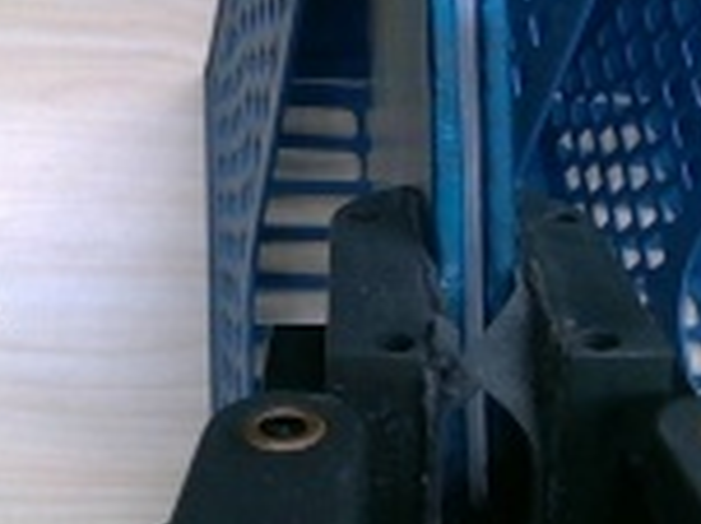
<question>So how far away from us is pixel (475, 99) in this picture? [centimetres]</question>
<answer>around 10 centimetres</answer>
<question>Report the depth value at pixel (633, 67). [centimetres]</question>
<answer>around 42 centimetres</answer>
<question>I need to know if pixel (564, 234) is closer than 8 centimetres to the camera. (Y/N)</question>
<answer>N</answer>
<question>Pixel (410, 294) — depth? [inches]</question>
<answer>around 4 inches</answer>
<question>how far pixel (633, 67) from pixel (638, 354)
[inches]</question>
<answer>around 14 inches</answer>
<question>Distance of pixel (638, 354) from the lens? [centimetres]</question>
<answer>around 8 centimetres</answer>
